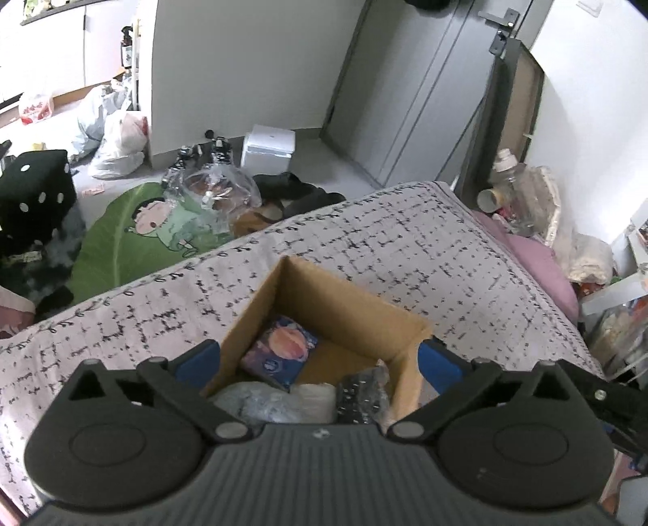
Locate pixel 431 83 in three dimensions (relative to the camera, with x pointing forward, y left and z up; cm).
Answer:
(96.7, -44.2, 73.5)

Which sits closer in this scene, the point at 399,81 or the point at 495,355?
the point at 495,355

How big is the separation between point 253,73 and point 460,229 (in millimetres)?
1046

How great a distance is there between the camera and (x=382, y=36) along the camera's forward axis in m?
1.02

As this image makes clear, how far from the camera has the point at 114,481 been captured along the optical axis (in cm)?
3.6

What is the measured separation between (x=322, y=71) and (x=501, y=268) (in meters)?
1.24

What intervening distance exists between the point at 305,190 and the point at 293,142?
246 mm

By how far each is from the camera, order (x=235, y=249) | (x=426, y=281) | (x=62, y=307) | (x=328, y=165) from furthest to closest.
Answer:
(x=328, y=165)
(x=62, y=307)
(x=426, y=281)
(x=235, y=249)

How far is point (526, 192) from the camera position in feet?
2.07

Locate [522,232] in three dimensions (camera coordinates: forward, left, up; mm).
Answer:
(630, -507, 94)

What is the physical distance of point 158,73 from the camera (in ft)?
2.60

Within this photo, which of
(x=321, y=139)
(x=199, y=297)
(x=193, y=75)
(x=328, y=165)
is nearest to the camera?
(x=199, y=297)

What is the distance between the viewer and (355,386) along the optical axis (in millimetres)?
246

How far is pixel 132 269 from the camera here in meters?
0.79

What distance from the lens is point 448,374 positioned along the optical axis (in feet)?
0.34

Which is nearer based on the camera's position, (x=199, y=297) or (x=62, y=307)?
(x=199, y=297)

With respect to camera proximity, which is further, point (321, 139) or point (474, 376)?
point (321, 139)

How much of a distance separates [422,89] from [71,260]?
1428 millimetres

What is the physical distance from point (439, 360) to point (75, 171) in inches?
57.37

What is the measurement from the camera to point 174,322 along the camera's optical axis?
0.29 meters

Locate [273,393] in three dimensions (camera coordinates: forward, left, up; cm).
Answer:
(21.4, 3.5, -9.4)

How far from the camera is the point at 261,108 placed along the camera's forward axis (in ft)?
3.95

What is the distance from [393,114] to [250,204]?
0.74m
